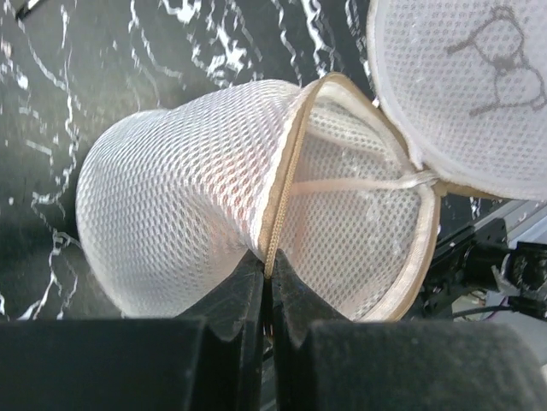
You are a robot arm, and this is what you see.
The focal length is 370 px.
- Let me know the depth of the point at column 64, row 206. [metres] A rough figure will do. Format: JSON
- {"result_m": 0.27}
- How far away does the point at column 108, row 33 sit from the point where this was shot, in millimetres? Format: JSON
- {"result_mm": 277}
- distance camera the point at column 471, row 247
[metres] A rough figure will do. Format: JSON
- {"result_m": 0.51}
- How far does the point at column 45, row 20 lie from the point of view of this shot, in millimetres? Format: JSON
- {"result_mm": 256}
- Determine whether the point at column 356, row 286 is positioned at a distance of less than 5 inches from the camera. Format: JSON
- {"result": false}
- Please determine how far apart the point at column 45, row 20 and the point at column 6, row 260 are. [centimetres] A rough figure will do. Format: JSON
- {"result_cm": 17}
